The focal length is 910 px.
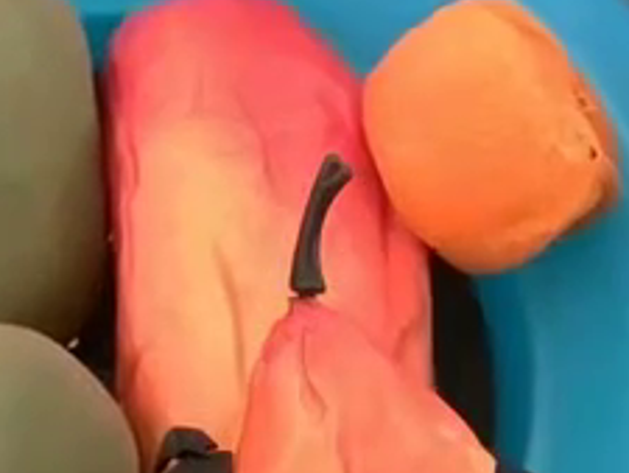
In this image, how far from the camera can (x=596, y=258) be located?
0.153 metres

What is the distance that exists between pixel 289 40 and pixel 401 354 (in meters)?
0.059

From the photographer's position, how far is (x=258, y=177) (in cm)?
14.0

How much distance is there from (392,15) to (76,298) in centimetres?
7.6

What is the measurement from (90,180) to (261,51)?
0.036 m

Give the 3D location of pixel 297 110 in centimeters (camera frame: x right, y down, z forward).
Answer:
(-0.3, -2.0, 14.8)

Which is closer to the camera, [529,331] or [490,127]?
[490,127]

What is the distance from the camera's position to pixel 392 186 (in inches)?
5.50

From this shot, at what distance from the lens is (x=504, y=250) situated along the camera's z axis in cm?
13.7

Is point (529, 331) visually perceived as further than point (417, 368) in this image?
Yes

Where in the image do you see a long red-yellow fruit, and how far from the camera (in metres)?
(213,200), 0.137 metres

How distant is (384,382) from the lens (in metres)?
0.092

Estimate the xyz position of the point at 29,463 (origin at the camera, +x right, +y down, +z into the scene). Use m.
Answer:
(-0.032, 0.026, 0.099)

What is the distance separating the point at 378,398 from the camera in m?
0.090

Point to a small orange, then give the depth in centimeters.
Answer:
[485, 130], 13.4 centimeters

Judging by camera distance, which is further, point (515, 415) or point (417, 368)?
point (515, 415)

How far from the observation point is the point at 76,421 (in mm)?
105

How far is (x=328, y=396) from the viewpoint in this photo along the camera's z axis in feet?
0.292

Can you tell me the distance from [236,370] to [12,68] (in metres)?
0.059
